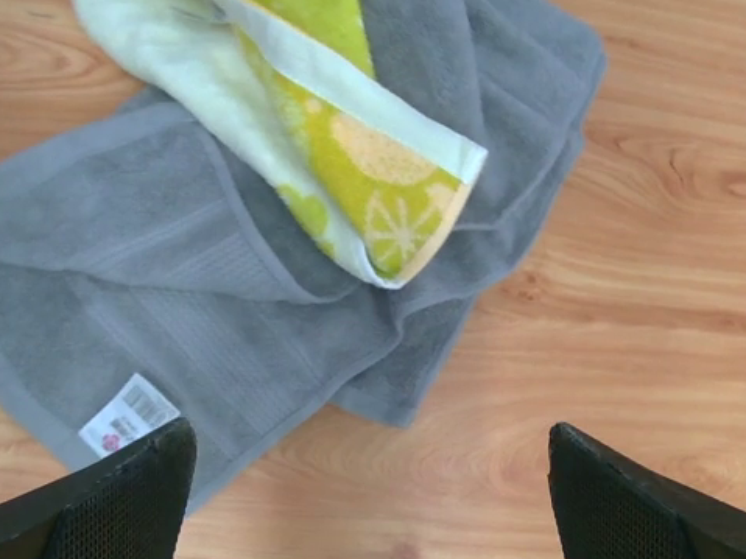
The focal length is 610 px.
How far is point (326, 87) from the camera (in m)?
0.268
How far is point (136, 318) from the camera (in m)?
0.304
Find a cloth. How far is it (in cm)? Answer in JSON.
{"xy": [262, 53], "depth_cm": 27.1}
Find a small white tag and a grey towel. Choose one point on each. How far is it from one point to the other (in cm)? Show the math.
Small white tag: at (137, 411), depth: about 30.7 cm
Grey towel: at (123, 248), depth: about 29.0 cm
Offset in the image plane: about 8.0 cm
Depth offset = 30.7 - 29.0 = 1.7 cm
Straight-line distance = sqrt(offset in the image plane^2 + depth offset^2) = sqrt(8.0^2 + 1.7^2) = 8.2 cm
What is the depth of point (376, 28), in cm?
29.2
